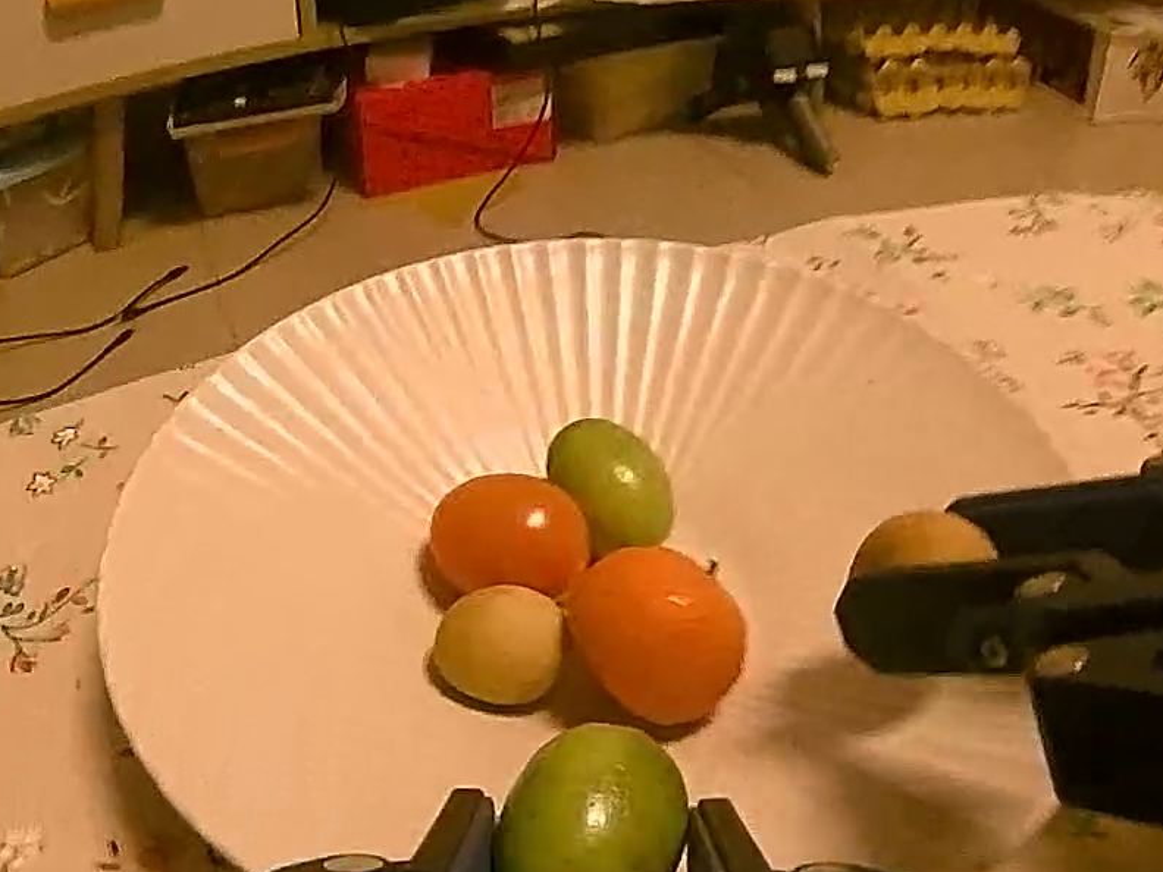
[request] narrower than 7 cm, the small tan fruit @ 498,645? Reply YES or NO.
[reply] YES
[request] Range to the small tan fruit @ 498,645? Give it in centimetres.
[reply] 21.8
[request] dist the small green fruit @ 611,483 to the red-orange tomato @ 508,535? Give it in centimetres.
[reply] 2.9
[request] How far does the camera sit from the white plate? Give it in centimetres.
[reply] 24.2
